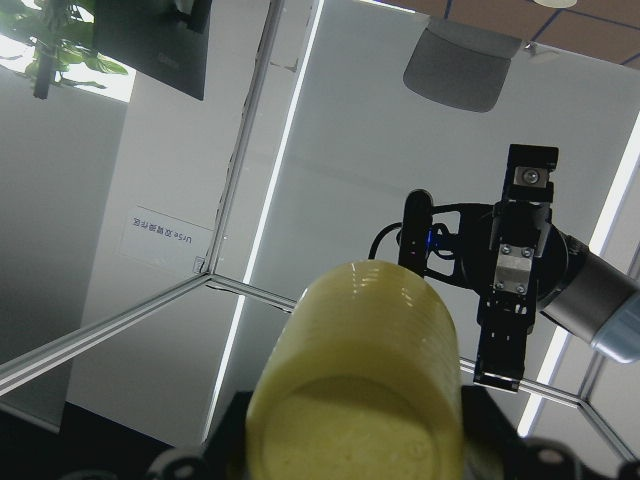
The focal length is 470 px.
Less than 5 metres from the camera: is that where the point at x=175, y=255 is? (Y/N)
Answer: Y
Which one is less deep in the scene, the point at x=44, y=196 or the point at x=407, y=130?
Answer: point at x=407, y=130
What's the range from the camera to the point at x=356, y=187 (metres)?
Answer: 2.52
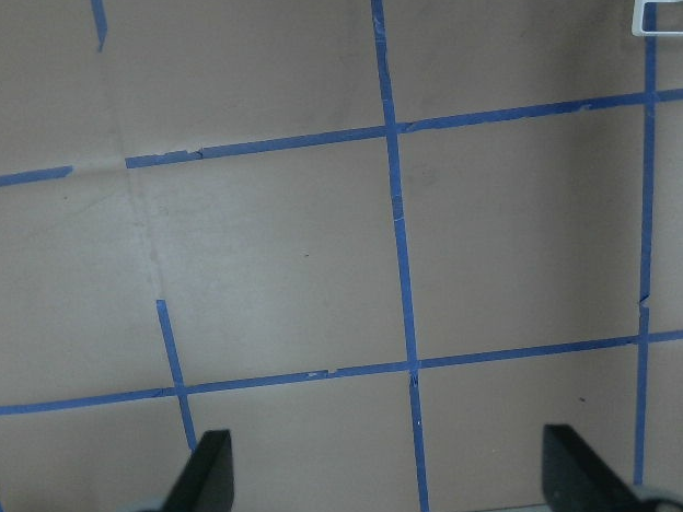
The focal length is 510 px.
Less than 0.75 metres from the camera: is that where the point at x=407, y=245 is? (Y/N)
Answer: Y
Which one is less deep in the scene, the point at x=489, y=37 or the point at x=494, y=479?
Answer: point at x=489, y=37
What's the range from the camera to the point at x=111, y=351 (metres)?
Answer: 0.53
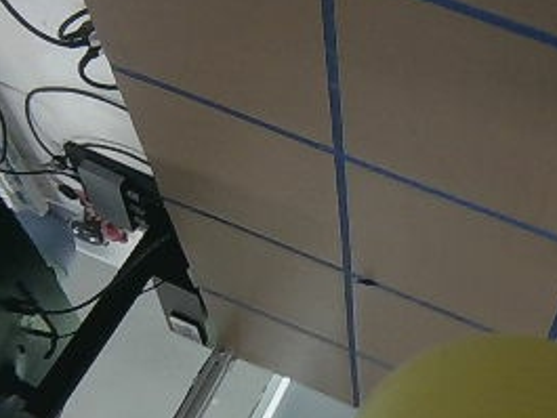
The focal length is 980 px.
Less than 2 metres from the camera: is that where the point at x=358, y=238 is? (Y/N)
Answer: Y
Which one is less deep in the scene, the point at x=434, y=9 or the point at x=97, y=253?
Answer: point at x=434, y=9
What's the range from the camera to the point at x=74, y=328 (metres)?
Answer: 1.40
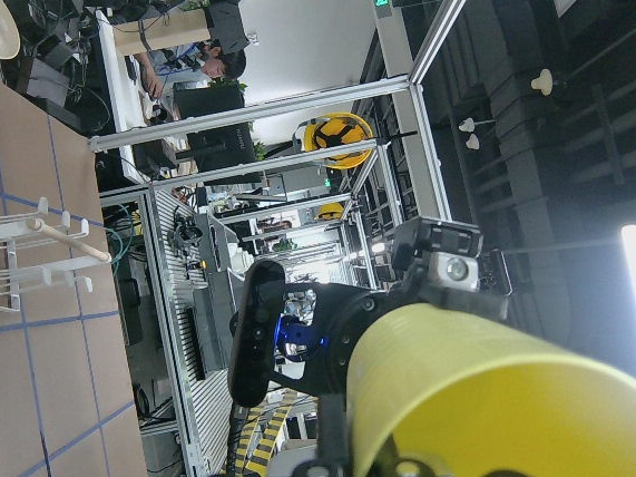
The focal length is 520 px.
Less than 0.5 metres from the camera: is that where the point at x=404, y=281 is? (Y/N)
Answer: Y
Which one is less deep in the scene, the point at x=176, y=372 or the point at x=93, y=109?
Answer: point at x=93, y=109
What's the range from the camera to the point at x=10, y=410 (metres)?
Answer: 0.82
